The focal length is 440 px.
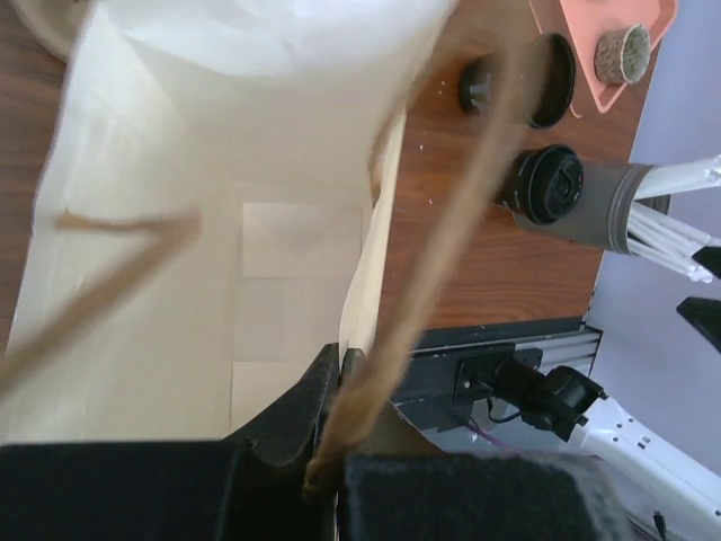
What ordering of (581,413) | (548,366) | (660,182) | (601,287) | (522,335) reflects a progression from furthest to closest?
1. (601,287)
2. (548,366)
3. (522,335)
4. (581,413)
5. (660,182)

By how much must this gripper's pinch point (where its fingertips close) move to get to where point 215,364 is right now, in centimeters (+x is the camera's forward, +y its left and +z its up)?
(20.6, 11.5, -4.9)

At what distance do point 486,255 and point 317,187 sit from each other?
309 millimetres

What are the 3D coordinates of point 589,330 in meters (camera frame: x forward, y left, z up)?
(0.852, -0.433, -0.111)

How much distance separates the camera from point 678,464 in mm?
493

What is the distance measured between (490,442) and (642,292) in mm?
903

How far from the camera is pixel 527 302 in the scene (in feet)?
2.266

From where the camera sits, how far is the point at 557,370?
0.598 m

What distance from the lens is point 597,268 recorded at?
788 mm

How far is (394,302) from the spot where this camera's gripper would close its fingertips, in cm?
37.7

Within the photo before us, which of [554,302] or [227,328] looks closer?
[227,328]

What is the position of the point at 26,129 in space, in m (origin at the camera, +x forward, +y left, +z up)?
(0.298, 0.234, 0.099)

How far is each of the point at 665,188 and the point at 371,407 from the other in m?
0.552

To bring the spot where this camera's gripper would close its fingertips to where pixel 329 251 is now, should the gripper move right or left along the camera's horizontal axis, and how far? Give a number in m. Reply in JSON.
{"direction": "left", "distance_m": 0.025}

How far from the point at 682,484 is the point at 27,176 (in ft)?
2.232

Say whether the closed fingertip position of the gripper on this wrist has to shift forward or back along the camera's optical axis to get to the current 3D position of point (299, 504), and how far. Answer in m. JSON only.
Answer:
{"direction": "back", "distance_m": 0.087}

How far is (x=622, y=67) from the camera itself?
596 mm

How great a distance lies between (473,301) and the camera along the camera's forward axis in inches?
24.21

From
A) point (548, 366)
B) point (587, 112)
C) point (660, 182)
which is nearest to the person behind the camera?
point (660, 182)

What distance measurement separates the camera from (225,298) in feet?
1.222

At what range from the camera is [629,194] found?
0.478 m

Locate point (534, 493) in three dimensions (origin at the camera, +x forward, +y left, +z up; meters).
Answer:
(0.030, -0.011, -0.015)

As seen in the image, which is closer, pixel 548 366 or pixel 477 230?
pixel 477 230

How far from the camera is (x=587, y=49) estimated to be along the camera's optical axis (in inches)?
22.97

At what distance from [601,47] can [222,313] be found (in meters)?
0.595

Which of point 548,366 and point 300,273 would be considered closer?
point 300,273

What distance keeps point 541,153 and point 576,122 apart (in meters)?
0.227
